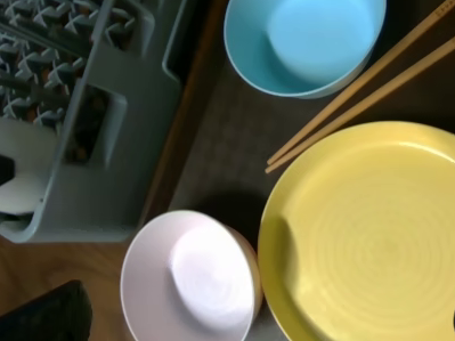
Input: In 3D, how far are the fingertips from the white bowl at x=192, y=284?
1. 136 millimetres
2. 246 millimetres
3. 75 millimetres
Output: 2
Input: Aligning with the grey dish rack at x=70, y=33. Lateral correction? Vertical correction?
1. 212 millimetres to the left / 50 millimetres up
2. 212 millimetres to the right / 50 millimetres up
3. 212 millimetres to the right / 50 millimetres down
4. 212 millimetres to the left / 50 millimetres down
Output: 1
Input: How far is the yellow plate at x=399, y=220 from the end of the gripper fingers?
1. 119 millimetres
2. 197 millimetres
Output: 2
Input: What is the forward (approach-axis) distance from the jaw tips to the grey dish rack?
1. 345 millimetres
2. 218 millimetres
3. 545 millimetres
Output: 1
